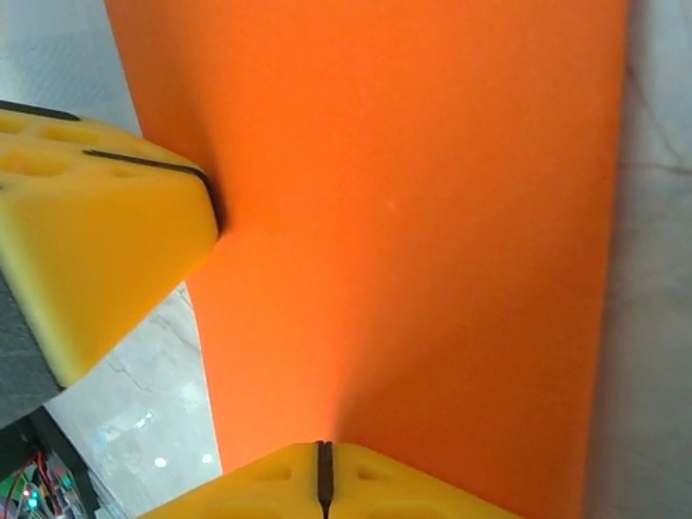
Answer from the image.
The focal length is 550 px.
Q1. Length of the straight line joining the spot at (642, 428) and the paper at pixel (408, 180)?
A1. 3.9 cm.

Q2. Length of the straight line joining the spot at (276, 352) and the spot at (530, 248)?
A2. 6.0 cm.

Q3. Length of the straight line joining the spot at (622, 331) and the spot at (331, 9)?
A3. 5.1 cm.

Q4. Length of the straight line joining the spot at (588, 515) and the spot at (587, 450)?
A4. 1.1 cm.

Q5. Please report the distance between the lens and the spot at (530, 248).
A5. 6.1 cm.

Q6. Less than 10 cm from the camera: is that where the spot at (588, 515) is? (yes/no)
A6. Yes.

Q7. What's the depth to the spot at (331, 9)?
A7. 7.0 cm.

